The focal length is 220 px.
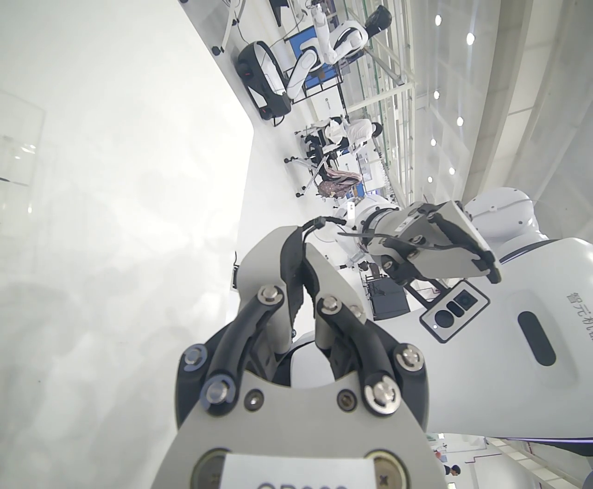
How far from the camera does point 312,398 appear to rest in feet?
0.21

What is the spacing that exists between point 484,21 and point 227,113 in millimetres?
5065

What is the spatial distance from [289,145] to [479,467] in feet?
22.72

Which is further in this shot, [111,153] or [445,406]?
[445,406]

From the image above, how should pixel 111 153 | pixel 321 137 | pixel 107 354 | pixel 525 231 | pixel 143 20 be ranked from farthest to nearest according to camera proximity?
pixel 321 137 > pixel 525 231 > pixel 143 20 > pixel 111 153 > pixel 107 354

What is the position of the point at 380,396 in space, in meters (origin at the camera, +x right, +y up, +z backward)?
(0.023, -0.045, -0.063)

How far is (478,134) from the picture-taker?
421.6 centimetres

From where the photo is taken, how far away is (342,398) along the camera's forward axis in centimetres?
6.6

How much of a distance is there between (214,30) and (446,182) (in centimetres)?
568.9

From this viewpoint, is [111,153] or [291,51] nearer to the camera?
[111,153]

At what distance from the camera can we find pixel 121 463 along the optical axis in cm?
15.4

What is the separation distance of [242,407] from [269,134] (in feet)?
9.79

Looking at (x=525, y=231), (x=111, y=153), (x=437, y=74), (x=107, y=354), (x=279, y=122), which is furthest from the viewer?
(x=437, y=74)

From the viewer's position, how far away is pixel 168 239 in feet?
0.84

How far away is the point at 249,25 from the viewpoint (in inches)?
104.72

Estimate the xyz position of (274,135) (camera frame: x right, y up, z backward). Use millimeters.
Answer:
(-353, 1401, -2805)

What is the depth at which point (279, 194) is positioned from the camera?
2.60 m

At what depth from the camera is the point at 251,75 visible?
2101 millimetres

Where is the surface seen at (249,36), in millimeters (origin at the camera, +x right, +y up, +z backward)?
(-657, 2553, -2574)

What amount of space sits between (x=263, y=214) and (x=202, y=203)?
1.85 meters

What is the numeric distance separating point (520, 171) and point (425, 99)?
103.08 inches

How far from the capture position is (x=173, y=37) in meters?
0.35
